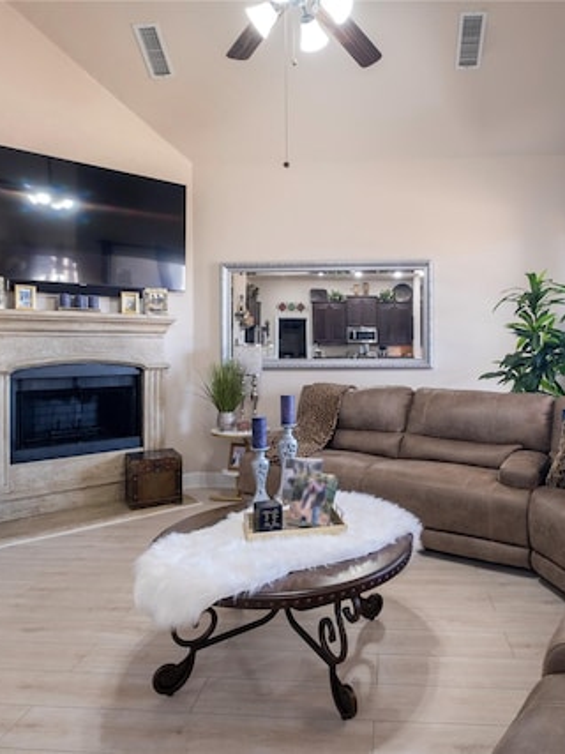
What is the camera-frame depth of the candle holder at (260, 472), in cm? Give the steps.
Edge pixels: (260, 448), (261, 502)
Physical size across the line of sight ~ 23.1 cm
Size in the image = sqrt((261 - 260)**2 + (502 - 448)**2) = 54 px
Focal length ~ 510 px
Distance = focal length * physical size / size in the image = 510 * 23.1 / 54 = 218.2 cm
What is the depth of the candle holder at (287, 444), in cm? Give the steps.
Edge pixels: (282, 426), (287, 465)
Physical size across the line of sight ~ 18.2 cm
Size in the image = sqrt((287 - 282)**2 + (465 - 426)**2) = 39 px
Distance = focal length * physical size / size in the image = 510 * 18.2 / 39 = 238.0 cm
